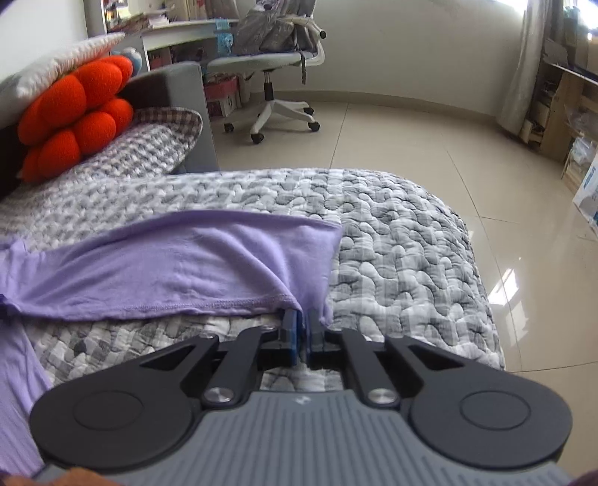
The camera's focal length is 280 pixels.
How far is the point at (x=485, y=175) to the office chair seen at (x=267, y=61)? 117.2 cm.
Is it the point at (x=415, y=312) or the office chair seen at (x=267, y=61) that's farther from the camera? The office chair seen at (x=267, y=61).
Depth to the point at (x=108, y=67), please. 44.7 cm.
Is the point at (x=526, y=161) further back in the scene than the point at (x=162, y=40)? Answer yes or no. Yes.
Depth reading at the point at (x=81, y=222)? 28.4 cm.
Estimate, in the real 3D scene, the distance from the point at (x=415, y=312) to the point at (x=108, y=67). 77.9 cm.
